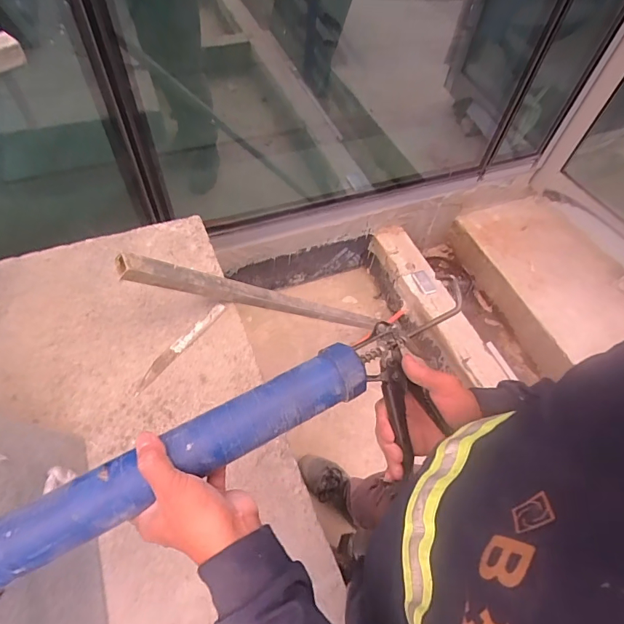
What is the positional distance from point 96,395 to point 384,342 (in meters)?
0.533

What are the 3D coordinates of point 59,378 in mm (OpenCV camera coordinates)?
(-447, 118, 728)

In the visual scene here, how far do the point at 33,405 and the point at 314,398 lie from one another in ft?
1.870

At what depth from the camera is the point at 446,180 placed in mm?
1603

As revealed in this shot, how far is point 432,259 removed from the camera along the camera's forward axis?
1963 millimetres

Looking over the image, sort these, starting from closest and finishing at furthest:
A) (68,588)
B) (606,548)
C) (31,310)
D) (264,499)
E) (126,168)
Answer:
1. (606,548)
2. (68,588)
3. (264,499)
4. (31,310)
5. (126,168)

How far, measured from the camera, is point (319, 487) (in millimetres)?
1276

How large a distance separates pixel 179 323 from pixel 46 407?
25.9cm

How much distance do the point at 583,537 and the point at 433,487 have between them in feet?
0.449

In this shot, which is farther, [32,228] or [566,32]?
[32,228]

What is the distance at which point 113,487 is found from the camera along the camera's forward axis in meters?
0.342

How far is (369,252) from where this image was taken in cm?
177.7

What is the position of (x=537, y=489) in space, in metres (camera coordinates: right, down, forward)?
(0.128, 0.100, 0.232)

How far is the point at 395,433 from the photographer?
44.1cm

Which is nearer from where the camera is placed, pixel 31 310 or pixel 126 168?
pixel 31 310

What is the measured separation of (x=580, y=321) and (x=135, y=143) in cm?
171.4

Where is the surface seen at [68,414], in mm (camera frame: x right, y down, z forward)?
(-410, 173, 692)

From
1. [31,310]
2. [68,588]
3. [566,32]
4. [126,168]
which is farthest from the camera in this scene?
[566,32]

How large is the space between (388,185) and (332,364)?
1263 millimetres

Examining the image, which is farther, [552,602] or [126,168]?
[126,168]

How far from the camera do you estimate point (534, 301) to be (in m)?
1.692

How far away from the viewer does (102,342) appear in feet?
2.550

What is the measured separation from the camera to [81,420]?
686 millimetres
